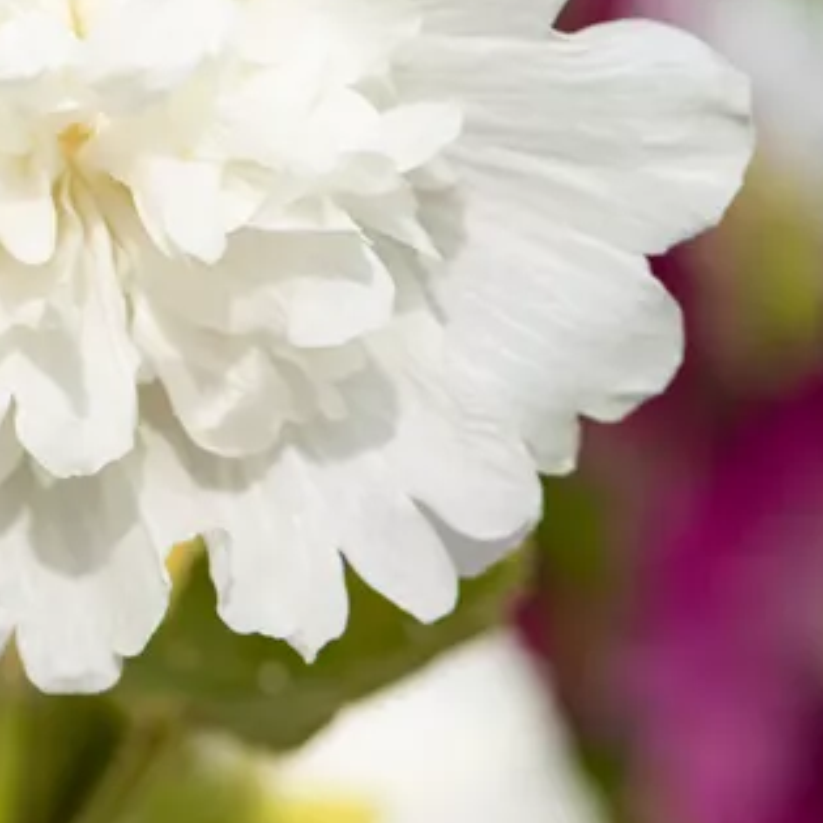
greater camera distance (the green leaf at (283, 680), the double white flower at (79, 84)) ... green leaf
